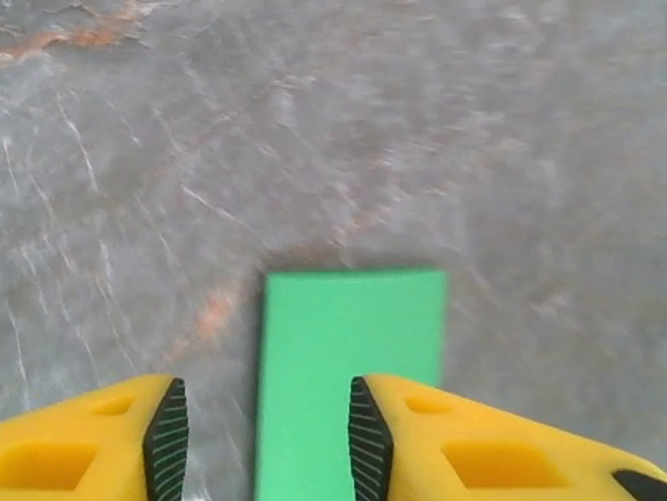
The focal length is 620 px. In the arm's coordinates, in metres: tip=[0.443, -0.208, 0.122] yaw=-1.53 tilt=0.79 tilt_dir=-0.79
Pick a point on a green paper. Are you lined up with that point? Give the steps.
Green paper: pixel (335, 327)
Going straight down, the gripper lands at: (49, 307)
Offset right in the picture: about 0.108 m
Offset up in the picture: about -0.019 m
Picture right, in the arm's axes = (cos(yaw), sin(yaw)) = (cos(-1.53), sin(-1.53)) = (0.041, -0.999)
Picture up, in the arm's axes = (-sin(yaw), cos(yaw)) = (0.999, 0.041)
Move = offset right * picture right + offset up * picture up = 0.108 * (0.041, -0.999) + (-0.019) * (0.999, 0.041) = (-0.015, -0.109) m
Target = tip + move = (0.443, -0.208) + (-0.015, -0.109) = (0.428, -0.317) m
Length of the move = sqrt((-0.015)^2 + (-0.109)^2) = 0.110 m
Lined up (within 0.02 m)? 0.110 >= 0.02, so no
